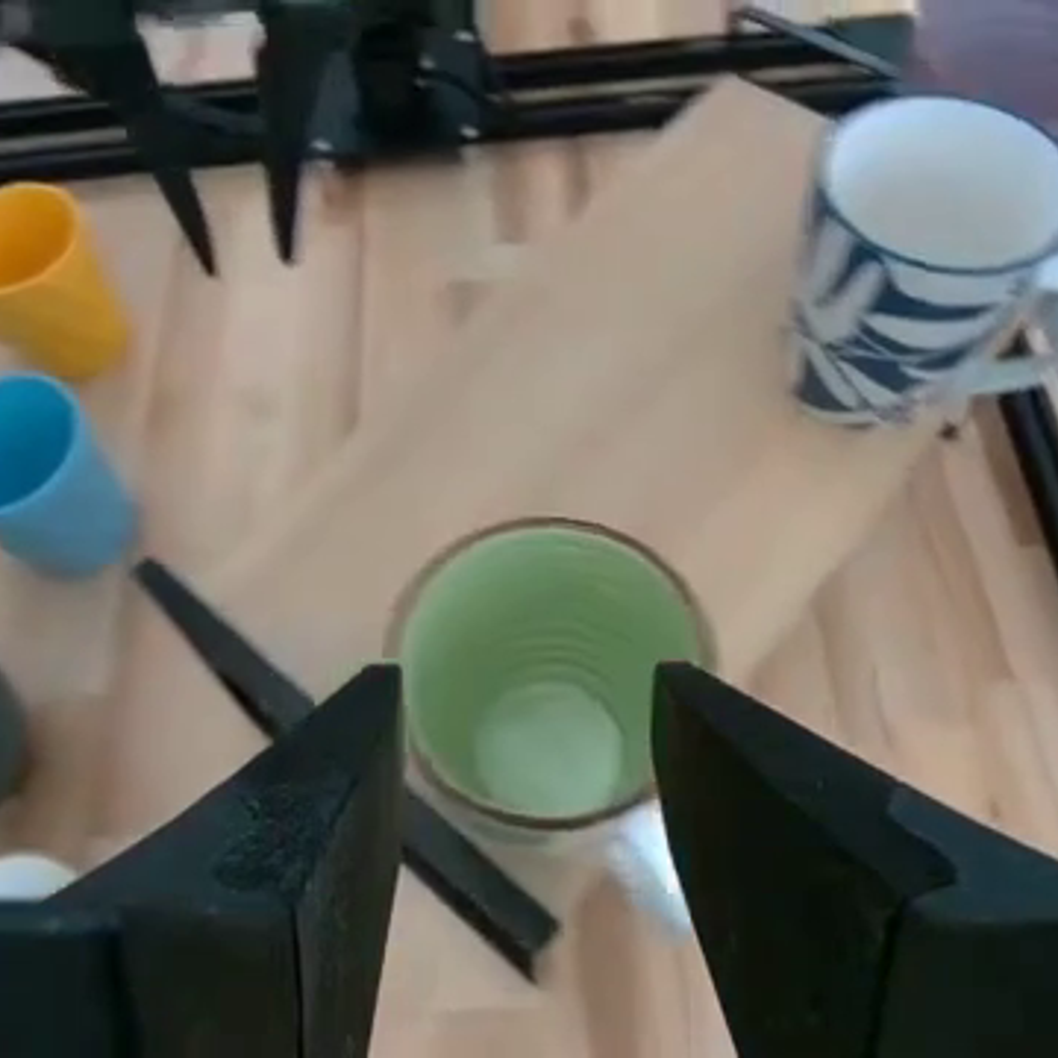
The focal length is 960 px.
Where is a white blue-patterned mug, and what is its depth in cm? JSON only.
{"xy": [947, 260], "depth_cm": 31.0}
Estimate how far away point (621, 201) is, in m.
0.475
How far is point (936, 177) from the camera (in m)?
0.327
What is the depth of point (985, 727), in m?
0.489
